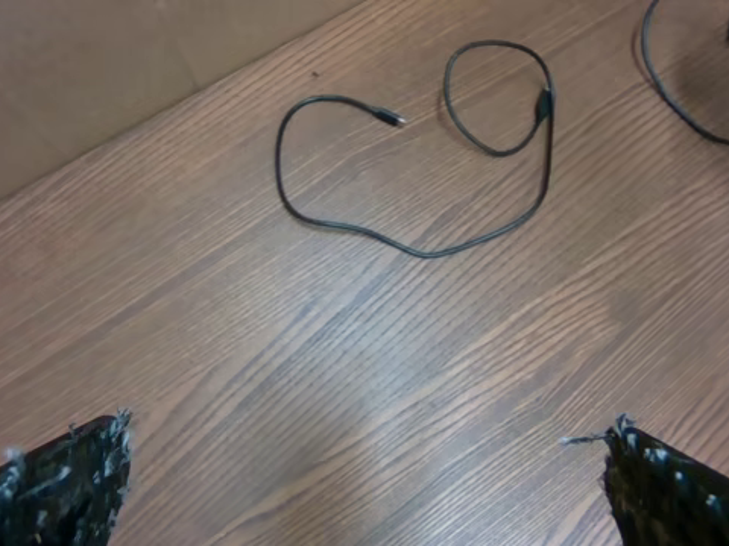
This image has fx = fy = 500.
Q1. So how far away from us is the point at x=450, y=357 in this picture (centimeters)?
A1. Approx. 45.5 cm.

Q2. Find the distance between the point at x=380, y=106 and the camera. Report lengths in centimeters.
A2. Approx. 52.1 cm.

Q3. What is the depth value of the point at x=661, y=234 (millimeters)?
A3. Approx. 494 mm.

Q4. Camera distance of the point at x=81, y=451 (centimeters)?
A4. Approx. 8.2 cm.

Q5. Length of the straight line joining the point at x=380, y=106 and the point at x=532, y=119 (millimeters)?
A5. Approx. 163 mm.

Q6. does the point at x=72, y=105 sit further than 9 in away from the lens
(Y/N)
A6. Y.

